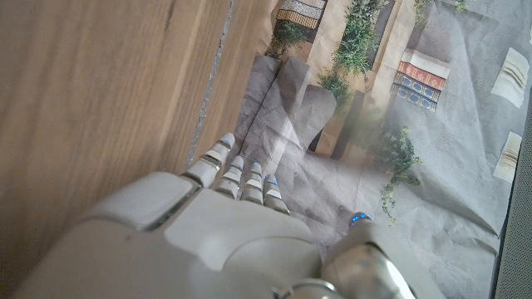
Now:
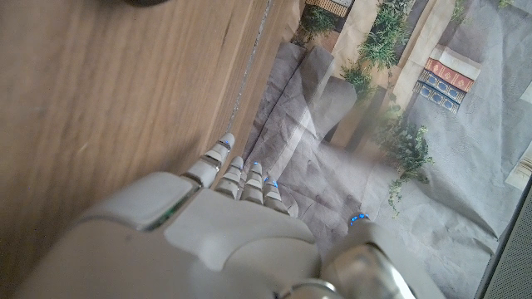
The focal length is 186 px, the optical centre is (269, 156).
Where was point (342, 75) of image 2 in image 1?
[320, 83]
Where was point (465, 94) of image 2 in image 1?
[440, 92]
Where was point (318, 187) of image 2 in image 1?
[308, 200]
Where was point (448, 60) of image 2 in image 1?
[418, 62]
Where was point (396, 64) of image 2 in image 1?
[371, 69]
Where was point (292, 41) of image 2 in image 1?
[266, 54]
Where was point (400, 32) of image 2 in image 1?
[370, 40]
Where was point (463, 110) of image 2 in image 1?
[441, 108]
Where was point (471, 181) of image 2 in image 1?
[461, 178]
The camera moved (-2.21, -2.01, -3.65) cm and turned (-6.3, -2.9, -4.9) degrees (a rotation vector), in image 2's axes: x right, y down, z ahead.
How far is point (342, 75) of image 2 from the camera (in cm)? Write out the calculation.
Same point in image 1: (320, 83)
Lens distortion: small, but non-square pixels can throw off triangulation
Estimated depth ≈ 52.7 cm
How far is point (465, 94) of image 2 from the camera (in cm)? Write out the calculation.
Same point in image 1: (440, 92)
Lens distortion: small, but non-square pixels can throw off triangulation
Estimated depth ≈ 52.8 cm
